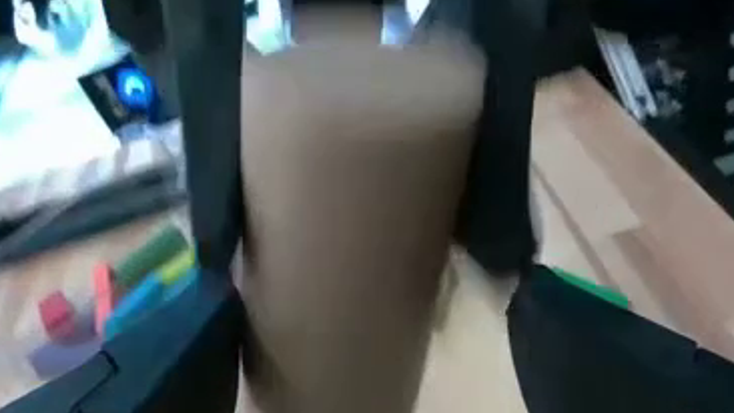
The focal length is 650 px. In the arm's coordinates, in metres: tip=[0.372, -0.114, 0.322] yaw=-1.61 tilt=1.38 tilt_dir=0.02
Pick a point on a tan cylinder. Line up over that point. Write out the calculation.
Tan cylinder: pixel (357, 109)
Where the gripper would land: (372, 299)
Error right in the image ~ 0.009 m (as if seen from straight overhead; perspective puts the point's pixel left of the landing spot)
Error up in the image ~ -0.015 m (as if seen from straight overhead; perspective puts the point's pixel above the landing spot)
Image right, in the arm's axes = (cos(yaw), sin(yaw)) = (cos(-1.61), sin(-1.61)) = (-0.039, -0.999)
Image up, in the arm's axes = (-sin(yaw), cos(yaw)) = (0.999, -0.039)
Move = error right * image right + error up * image up = 0.009 * (-0.039, -0.999) + (-0.015) * (0.999, -0.039) = (-0.015, -0.008) m
Target = tip + move = (0.372, -0.114) + (-0.015, -0.008) = (0.357, -0.122) m
Length of the move = sqrt((-0.015)**2 + (-0.008)**2) = 0.017 m
Already lined up (within 0.02 m)? 0.017 < 0.02, so yes
